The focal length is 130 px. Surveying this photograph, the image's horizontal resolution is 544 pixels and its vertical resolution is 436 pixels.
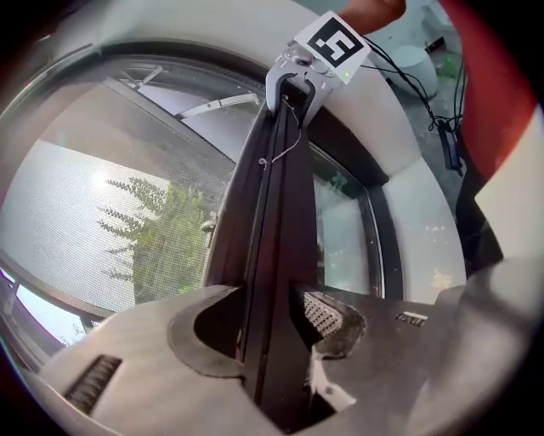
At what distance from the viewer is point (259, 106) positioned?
0.338 m

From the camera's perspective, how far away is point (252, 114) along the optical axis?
0.376 m

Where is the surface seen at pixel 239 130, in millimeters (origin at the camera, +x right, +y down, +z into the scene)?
(-123, -350, 445)

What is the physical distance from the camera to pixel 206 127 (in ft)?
1.343

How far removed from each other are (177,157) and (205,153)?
124 mm

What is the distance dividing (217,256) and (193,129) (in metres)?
0.554

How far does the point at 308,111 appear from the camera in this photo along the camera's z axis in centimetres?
18.7

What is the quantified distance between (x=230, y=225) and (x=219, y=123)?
0.491m

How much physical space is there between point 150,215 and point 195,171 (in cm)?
23.5

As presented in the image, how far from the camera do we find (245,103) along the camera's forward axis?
1.078 ft

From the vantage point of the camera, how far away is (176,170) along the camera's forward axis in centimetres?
39.0

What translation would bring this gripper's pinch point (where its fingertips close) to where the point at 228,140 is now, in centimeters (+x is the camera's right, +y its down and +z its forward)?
(-18.4, -38.1, 36.8)

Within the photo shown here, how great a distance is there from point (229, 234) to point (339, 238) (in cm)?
84.8

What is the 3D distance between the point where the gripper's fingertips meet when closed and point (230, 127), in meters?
0.541

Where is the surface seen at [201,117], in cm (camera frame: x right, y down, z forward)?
(-25.4, -37.5, 36.6)

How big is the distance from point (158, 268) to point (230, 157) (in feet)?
1.688

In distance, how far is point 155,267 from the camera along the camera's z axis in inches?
11.05

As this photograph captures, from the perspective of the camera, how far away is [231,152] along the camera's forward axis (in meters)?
0.524

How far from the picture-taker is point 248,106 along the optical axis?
13.51 inches

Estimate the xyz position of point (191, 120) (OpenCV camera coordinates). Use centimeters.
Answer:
(-29.9, -37.4, 37.3)
